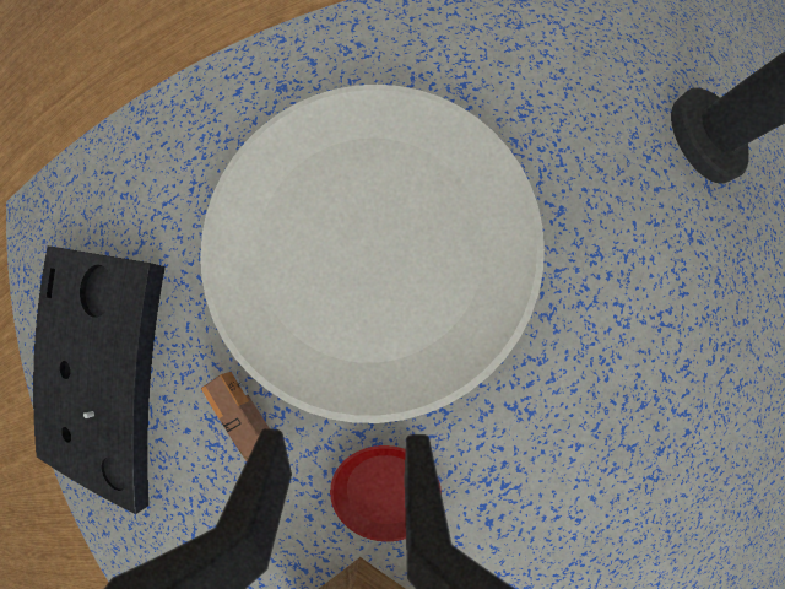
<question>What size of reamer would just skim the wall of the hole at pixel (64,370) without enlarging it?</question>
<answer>1.6 centimetres</answer>
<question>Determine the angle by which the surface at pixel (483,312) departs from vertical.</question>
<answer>66°</answer>
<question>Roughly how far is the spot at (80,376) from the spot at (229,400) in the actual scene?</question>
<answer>14.7 centimetres</answer>
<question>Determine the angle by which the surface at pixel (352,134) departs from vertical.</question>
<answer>69°</answer>
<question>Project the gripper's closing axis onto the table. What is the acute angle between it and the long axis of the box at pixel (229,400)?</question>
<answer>56°</answer>
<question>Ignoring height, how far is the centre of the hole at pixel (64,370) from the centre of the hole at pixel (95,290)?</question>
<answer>7.8 centimetres</answer>
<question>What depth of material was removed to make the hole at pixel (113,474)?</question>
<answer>0.3 centimetres</answer>
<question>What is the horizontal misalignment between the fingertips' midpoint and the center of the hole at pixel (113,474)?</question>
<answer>23.7 centimetres</answer>
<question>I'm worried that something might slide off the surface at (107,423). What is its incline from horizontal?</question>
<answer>0°</answer>
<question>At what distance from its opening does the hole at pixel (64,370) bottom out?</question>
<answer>0.6 centimetres</answer>
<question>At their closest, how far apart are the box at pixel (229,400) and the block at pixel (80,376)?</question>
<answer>5.9 centimetres</answer>
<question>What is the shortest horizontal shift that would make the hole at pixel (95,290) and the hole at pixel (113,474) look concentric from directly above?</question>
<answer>14.7 centimetres</answer>
